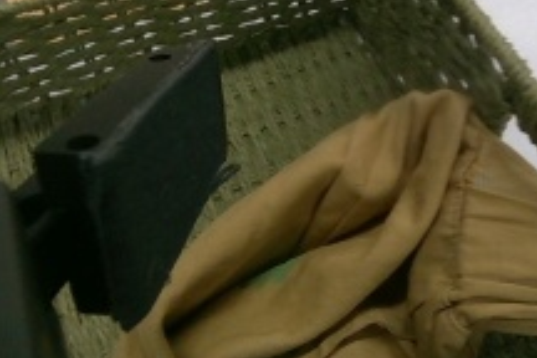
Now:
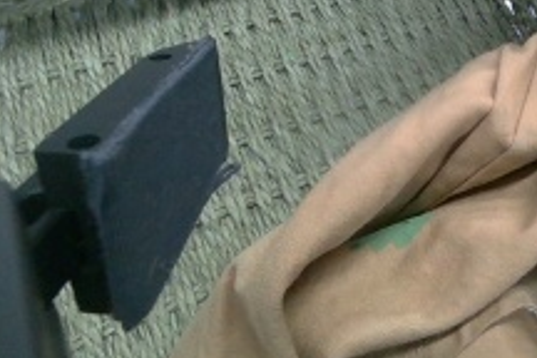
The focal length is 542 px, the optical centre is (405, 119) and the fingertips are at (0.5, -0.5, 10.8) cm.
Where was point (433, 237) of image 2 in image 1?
[301, 272]
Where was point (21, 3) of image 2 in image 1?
out of view
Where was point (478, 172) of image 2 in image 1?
[344, 218]
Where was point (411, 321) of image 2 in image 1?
[275, 338]
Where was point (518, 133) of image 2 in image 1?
[368, 183]
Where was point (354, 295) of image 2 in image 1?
[235, 323]
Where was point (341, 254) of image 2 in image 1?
[234, 293]
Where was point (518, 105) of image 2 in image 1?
[369, 161]
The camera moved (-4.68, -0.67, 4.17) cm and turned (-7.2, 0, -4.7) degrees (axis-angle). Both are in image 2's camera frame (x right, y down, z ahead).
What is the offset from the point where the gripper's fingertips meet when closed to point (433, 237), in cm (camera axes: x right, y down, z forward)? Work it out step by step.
In image 1: (301, 272)
Lens distortion: small
Without the rotation = (301, 272) rotated by (7.2, 0, 4.7) degrees = (295, 192)
Shift in x = 295 - 433 = -138 px
Pixels from centre = 295 - 405 = -110 px
Depth = (focal length · move right - pixels from centre · move ahead) / shift = (542 · (-4.68) - (-110) · 4.17) / (-138) = (-2536.56 - (-458.7)) / (-138) = -2077.86 / (-138) = 15.1 cm
Right of the camera = (x - centre x) · depth / focal length = (433 - 405) · 15.1 / 542 = 0.8 cm
Down from the camera = (y - centre y) · depth / focal length = (237 - 119) · 15.1 / 542 = 3.3 cm
Offset = (right, down, depth) - fingertips = (0.8, 3.3, 15.1) - (0.5, -0.5, 10.8) = (0.3, 3.8, 4.3) cm
Between the fingers? no
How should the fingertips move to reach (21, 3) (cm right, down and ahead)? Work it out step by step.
In image 1: out of view, so can't triangulate
Estimated depth ≈ 22.1 cm
Right of the camera ≈ -15.9 cm
Down from the camera ≈ -4.8 cm
Offset = (right, down, depth) - fingertips = (-15.9, -4.8, 22.1) - (0.5, -0.5, 10.8) = (-16.4, -4.3, 11.3) cm
Between the fingers? no
